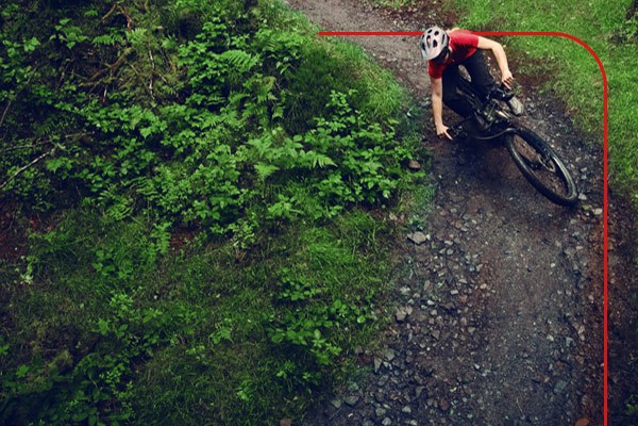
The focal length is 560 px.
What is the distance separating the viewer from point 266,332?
7535 millimetres

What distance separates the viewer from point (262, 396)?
23.4 ft

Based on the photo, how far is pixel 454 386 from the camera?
7.09 m

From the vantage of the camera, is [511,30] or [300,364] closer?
[300,364]

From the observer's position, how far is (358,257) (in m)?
8.08

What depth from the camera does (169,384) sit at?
724 cm

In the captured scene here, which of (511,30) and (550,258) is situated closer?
(550,258)

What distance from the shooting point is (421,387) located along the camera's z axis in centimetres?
713

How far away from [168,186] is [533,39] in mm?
6839

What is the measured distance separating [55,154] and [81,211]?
1163 mm

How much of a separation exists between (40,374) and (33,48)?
5599mm

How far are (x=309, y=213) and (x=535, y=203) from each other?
10.9ft

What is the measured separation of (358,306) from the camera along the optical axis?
7762mm

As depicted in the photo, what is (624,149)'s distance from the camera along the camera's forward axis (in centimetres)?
837

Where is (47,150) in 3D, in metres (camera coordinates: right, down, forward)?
(-4.42, -1.01, 9.10)

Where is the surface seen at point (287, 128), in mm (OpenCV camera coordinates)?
(-514, -1384, 9164)

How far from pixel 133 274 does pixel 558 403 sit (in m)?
5.91

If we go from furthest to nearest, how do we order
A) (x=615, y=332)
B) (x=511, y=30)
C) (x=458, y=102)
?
(x=511, y=30) > (x=458, y=102) > (x=615, y=332)

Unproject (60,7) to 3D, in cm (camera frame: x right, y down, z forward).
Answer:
(-473, -374, 1023)

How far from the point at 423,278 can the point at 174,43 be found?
599 cm

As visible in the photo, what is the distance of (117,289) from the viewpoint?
7.98 metres

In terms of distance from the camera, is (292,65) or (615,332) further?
(292,65)

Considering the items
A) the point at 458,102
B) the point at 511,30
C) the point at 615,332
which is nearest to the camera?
the point at 615,332
